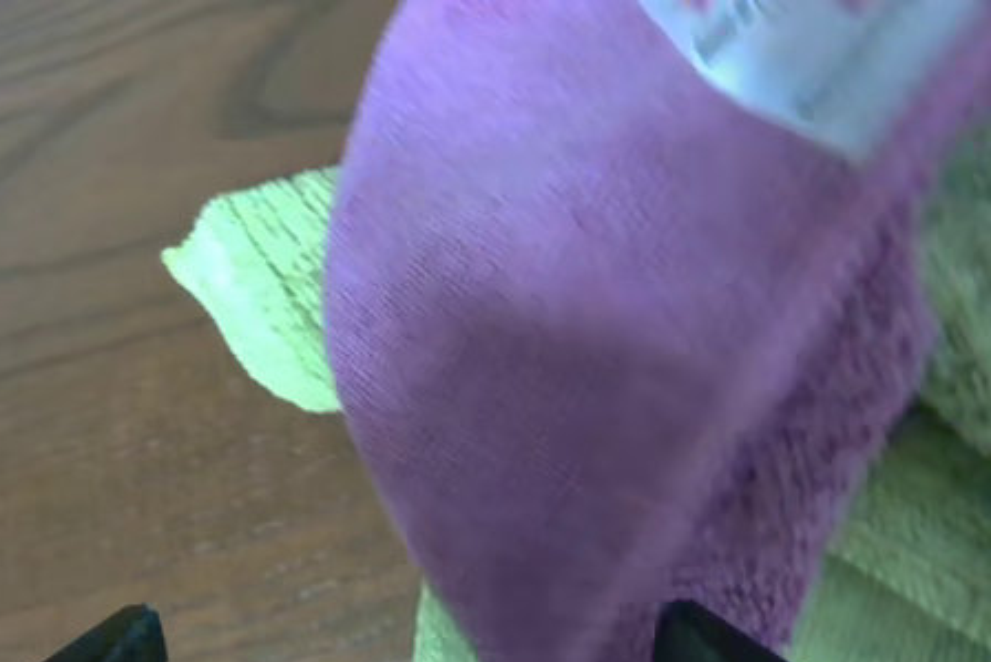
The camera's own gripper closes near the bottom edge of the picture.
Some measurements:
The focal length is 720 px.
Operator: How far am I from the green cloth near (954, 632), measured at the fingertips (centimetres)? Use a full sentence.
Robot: Measured from the fingertips, the green cloth near (954, 632) is 9.2 centimetres away.
